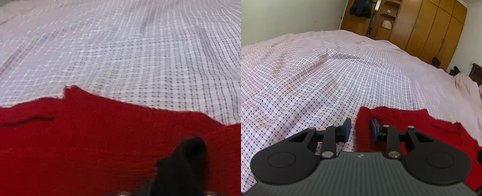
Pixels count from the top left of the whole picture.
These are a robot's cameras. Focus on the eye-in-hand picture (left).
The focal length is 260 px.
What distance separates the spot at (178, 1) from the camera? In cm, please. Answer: 64.0 centimeters.
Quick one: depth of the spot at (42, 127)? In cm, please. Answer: 23.6 centimeters.
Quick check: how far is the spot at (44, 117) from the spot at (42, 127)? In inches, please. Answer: 0.7 inches.
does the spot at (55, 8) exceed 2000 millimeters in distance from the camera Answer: Nope.
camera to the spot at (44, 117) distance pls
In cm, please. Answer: 25.2 centimeters.
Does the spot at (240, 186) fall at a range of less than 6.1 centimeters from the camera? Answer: Nope.
